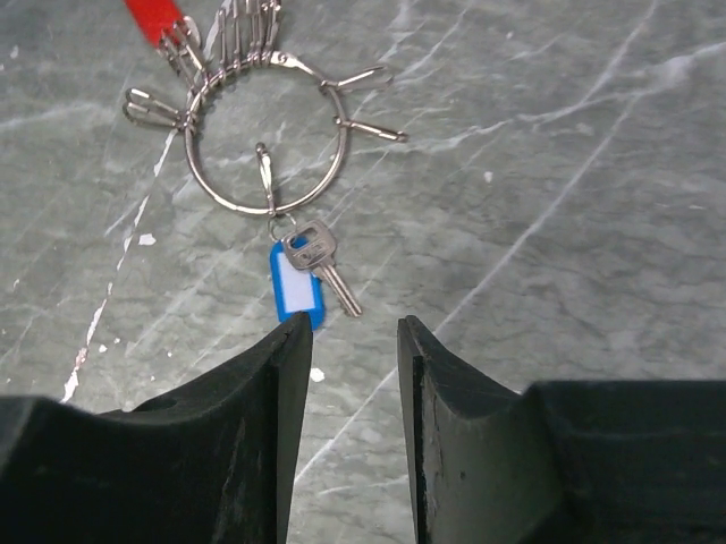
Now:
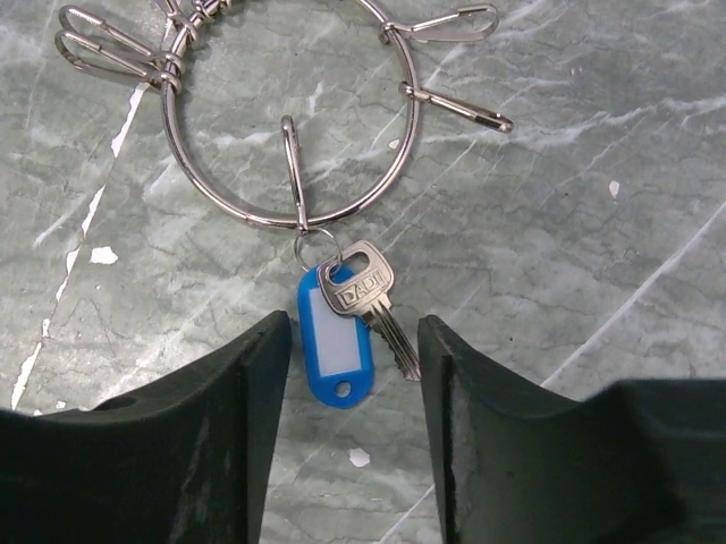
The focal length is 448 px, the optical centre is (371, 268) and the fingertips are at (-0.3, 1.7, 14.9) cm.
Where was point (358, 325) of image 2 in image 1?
[312, 277]
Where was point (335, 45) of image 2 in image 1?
[292, 98]
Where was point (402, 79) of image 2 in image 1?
[334, 115]
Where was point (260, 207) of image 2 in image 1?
[246, 203]
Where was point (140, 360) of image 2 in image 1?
[168, 308]
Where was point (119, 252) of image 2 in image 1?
[157, 237]
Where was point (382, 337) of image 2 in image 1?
[329, 287]
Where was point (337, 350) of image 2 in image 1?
[297, 295]
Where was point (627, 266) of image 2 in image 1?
[503, 230]
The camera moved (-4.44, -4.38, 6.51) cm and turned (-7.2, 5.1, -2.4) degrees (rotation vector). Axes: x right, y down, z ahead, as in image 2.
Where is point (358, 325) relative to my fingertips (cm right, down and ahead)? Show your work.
Match in image 1: (312, 277)
Lens distortion: small
Corrected for the turn = (312, 277) rotated by (7.2, -5.1, 2.4) degrees = (271, 217)
Parallax in y = 217 - 325 = -108 px
Pixels from centre = 217 - 268 = -51 px
Depth = (focal length × move down - pixels from centre × move ahead) / parallax = (448 × (-4.38) - (-51) × 6.51) / (-108) = (-1962.24 - (-332.01)) / (-108) = -1630.23 / (-108) = 15.1 cm
Right of the camera = (x - centre x) × depth / focal length = (358 - 371) × 15.1 / 448 = -0.4 cm
Down from the camera = (y - centre y) × depth / focal length = (325 - 268) × 15.1 / 448 = 1.9 cm
Offset = (right, down, depth) - fingertips = (-0.4, 1.9, 15.1) - (-0.3, 1.7, 14.9) = (-0.1, 0.2, 0.2) cm
If I closed now, would that point be between the fingertips? yes
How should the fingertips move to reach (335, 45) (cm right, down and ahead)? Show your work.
Match in image 1: (292, 98)
Lens distortion: small
Corrected for the turn = (292, 98) rotated by (7.2, -5.1, 2.4) degrees = (253, 21)
Parallax in x = 253 - 335 = -82 px
Pixels from centre = 253 - 371 = -118 px
Depth = (focal length × move right - pixels from centre × move ahead) / parallax = (448 × (-4.44) - (-118) × 6.51) / (-82) = (-1989.12 - (-768.18)) / (-82) = -1220.94 / (-82) = 14.9 cm
Right of the camera = (x - centre x) × depth / focal length = (335 - 371) × 14.9 / 448 = -1.2 cm
Down from the camera = (y - centre y) × depth / focal length = (45 - 268) × 14.9 / 448 = -7.4 cm
Offset = (right, down, depth) - fingertips = (-1.2, -7.4, 14.9) - (-0.3, 1.7, 14.9) = (-0.9, -9.1, 0.0) cm
If I closed now, would that point be between the fingertips? no
